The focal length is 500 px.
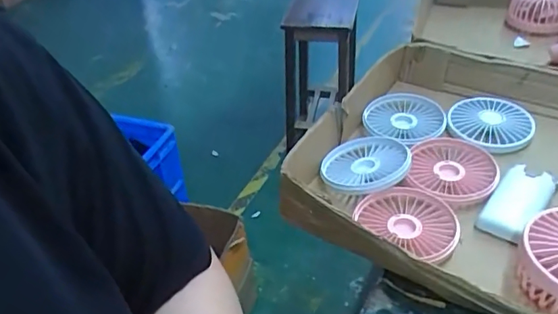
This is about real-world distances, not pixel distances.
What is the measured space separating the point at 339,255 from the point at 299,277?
0.12m

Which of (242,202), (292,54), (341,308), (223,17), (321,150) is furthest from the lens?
(223,17)

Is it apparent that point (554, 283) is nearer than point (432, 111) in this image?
Yes

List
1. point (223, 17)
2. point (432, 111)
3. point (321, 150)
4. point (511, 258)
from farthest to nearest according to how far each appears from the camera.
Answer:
point (223, 17) > point (432, 111) > point (321, 150) > point (511, 258)

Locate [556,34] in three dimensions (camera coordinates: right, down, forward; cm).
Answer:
(39.8, -17.5, 71.1)

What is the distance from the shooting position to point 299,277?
124.0cm

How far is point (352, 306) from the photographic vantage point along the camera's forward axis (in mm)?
1208

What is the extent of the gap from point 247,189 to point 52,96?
50.39 inches

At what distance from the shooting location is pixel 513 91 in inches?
22.52

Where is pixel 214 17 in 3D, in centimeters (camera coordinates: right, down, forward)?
(-27.8, -60.2, 213.5)

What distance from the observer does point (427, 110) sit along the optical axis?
21.26 inches

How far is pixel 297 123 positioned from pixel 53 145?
125.2 centimetres

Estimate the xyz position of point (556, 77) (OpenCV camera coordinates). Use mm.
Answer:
(309, -88, 552)

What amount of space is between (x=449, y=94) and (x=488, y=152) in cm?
12.7

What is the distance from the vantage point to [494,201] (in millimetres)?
448

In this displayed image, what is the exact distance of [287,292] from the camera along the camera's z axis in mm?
1239

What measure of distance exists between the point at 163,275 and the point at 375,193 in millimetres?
218

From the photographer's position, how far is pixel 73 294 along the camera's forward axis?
0.22m

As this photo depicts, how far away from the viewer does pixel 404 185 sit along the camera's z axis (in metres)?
0.46

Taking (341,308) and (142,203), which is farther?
(341,308)

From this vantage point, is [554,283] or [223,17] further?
[223,17]

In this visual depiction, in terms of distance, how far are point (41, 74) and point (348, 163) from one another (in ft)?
1.08

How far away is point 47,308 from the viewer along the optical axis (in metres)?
0.21
